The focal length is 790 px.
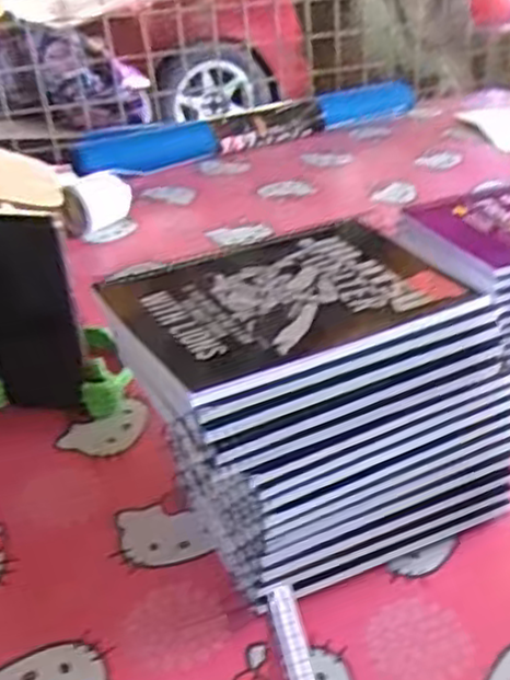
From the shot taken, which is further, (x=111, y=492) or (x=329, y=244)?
(x=111, y=492)

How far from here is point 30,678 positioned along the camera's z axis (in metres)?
0.46

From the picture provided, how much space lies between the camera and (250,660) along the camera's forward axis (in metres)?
0.46

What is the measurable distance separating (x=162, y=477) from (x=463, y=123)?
979 millimetres

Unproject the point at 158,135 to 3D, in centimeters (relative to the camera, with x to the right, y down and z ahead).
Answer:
(-13.0, -28.3, 121.2)

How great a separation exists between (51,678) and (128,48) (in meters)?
1.23

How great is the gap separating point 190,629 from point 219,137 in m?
0.92

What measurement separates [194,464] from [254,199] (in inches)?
30.13

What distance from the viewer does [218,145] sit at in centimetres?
125.3

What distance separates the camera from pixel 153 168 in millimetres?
1222

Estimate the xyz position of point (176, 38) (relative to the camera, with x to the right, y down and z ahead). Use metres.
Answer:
(-0.114, -0.465, 1.367)

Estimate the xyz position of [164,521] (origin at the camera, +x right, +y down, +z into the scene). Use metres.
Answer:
(-0.064, 0.132, 0.566)

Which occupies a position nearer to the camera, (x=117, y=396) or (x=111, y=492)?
(x=111, y=492)

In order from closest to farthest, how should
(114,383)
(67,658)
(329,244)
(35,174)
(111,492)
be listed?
(67,658)
(329,244)
(111,492)
(114,383)
(35,174)

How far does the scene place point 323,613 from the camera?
0.48m

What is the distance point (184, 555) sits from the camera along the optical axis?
53.7 centimetres

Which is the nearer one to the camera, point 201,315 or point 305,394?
point 305,394

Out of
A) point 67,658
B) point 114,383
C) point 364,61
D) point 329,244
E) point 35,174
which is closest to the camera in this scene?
point 67,658

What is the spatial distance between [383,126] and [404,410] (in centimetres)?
97.9

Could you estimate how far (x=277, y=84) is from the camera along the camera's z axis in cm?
149.3

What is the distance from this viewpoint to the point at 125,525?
56.7cm

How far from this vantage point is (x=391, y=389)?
0.45m

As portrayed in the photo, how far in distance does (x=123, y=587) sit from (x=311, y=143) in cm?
94.2
